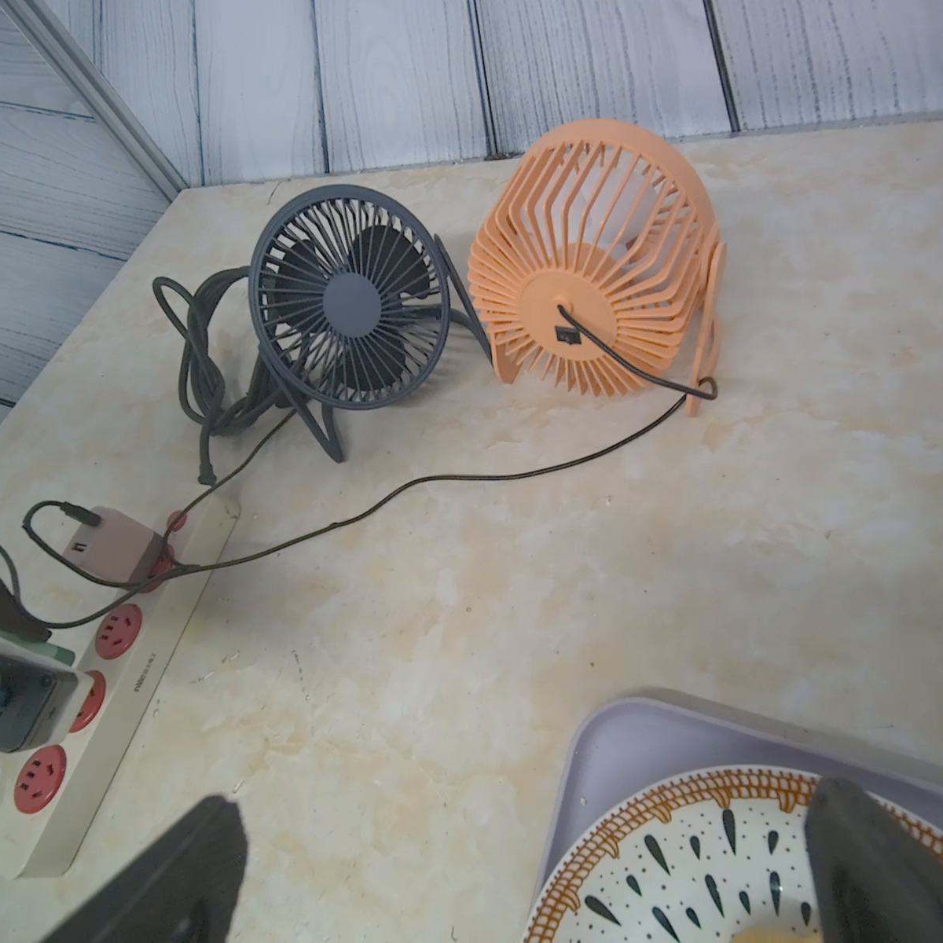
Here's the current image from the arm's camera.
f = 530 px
- width of the orange fan in meters?
- 0.143 m
- Which one is less deep in the scene, the patterned plate or the orange fan?
- The patterned plate
